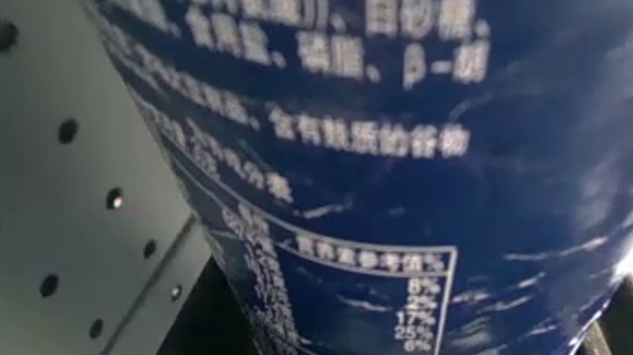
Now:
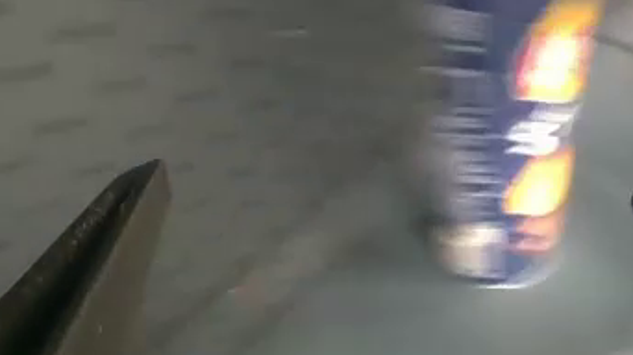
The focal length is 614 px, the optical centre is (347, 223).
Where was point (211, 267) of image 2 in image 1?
out of view
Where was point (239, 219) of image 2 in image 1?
out of view
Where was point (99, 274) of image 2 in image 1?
on the gripper
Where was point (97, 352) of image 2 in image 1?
on the gripper
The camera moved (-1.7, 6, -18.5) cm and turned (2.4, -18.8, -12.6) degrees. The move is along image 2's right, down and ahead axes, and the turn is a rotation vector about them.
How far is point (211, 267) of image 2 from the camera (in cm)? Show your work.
Same point in image 1: out of view, so can't triangulate
Estimated depth ≈ 30.6 cm
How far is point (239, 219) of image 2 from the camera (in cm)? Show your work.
Same point in image 1: out of view, so can't triangulate
Estimated depth ≈ 30.6 cm
